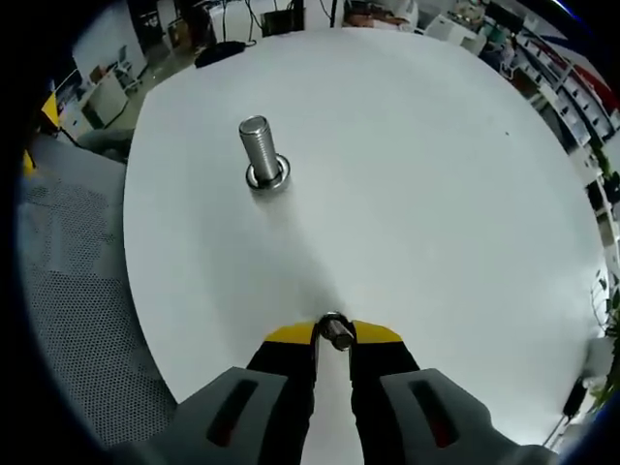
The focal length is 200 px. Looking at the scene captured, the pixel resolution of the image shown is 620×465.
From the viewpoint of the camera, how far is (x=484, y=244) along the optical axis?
0.16m

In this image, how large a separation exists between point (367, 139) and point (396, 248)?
11.4 cm

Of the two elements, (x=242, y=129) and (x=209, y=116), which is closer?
(x=242, y=129)

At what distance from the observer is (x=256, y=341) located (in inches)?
5.10

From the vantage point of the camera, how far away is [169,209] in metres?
0.16

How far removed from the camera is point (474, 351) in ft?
0.42

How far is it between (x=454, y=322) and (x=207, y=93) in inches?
16.46

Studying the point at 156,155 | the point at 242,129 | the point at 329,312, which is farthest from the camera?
the point at 156,155

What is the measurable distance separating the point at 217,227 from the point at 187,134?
14.7 cm

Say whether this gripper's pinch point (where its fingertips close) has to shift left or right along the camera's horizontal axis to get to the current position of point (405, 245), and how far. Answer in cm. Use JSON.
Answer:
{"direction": "right", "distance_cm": 5.5}

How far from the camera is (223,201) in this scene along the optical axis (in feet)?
0.54

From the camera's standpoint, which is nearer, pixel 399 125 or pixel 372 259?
pixel 372 259

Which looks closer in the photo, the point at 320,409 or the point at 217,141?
the point at 320,409

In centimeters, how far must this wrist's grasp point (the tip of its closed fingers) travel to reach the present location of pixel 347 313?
1.3

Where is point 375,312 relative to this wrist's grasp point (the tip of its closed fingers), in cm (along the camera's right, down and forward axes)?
(2.7, 0.3, 1.3)

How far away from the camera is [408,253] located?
6.14 inches

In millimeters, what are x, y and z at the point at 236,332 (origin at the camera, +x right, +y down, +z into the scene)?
(-65, 74, 131)

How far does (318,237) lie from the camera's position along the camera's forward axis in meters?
0.16

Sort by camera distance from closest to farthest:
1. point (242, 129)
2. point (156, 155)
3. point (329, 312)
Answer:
1. point (242, 129)
2. point (329, 312)
3. point (156, 155)

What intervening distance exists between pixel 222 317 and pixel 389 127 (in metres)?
0.25

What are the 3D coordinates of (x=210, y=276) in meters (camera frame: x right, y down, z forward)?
(-0.090, 0.034, 0.142)

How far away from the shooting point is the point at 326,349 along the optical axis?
0.429ft

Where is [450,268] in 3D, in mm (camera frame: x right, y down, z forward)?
(111, 31, 153)

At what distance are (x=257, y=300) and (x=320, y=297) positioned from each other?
1.83 inches

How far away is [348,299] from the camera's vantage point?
0.14 meters

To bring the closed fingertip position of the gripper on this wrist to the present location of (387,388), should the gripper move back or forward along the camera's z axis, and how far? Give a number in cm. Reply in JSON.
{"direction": "back", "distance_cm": 8.0}

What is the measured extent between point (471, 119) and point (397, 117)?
0.16m
